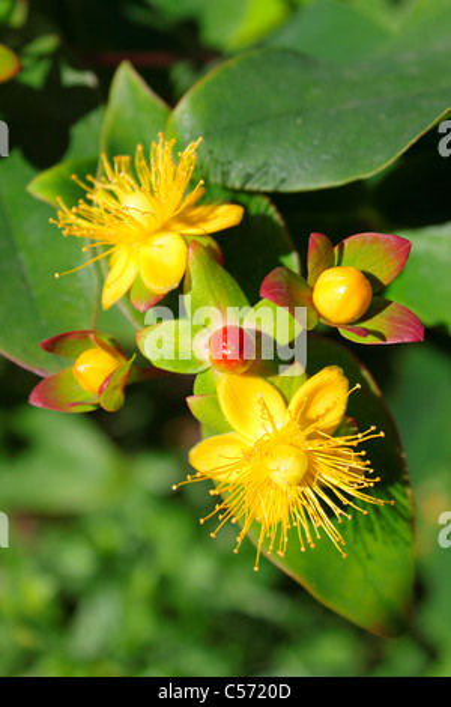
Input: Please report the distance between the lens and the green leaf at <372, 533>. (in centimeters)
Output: 15.6 cm
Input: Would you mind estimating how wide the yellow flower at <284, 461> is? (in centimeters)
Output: 2.7 cm
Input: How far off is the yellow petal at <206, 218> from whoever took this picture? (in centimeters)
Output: 15.3 cm
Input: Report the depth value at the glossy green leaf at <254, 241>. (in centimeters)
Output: 16.0 cm
